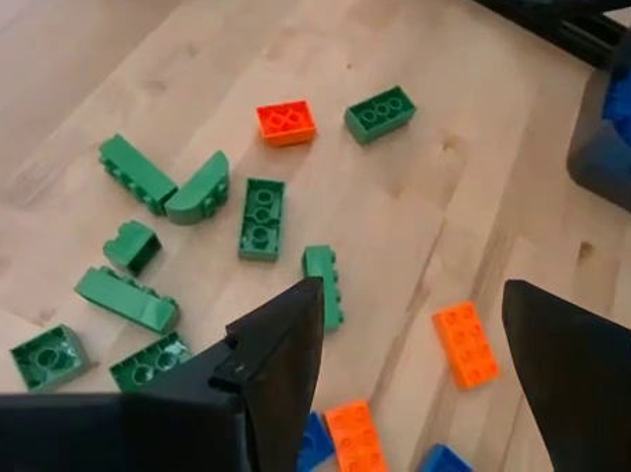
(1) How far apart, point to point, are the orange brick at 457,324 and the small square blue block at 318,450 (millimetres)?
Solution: 145
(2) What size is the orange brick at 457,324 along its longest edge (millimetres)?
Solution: 64
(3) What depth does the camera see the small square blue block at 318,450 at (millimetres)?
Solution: 313
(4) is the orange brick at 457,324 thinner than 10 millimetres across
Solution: No
